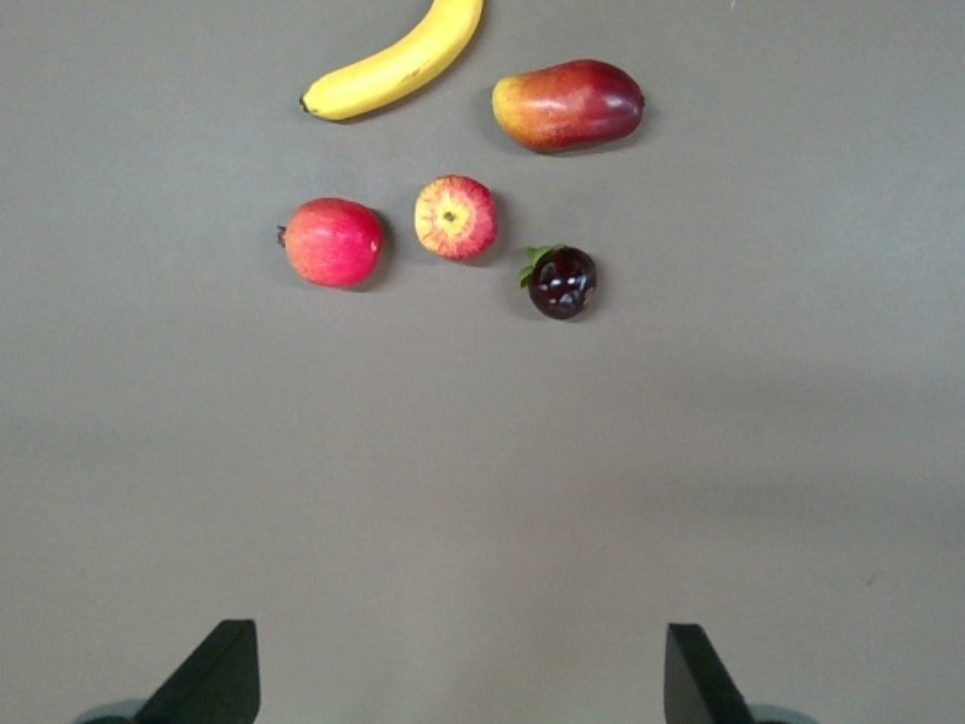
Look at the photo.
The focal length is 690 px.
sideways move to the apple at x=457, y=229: left by 2.9 cm
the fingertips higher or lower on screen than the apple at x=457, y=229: lower
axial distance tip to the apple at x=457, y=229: 40.7 cm
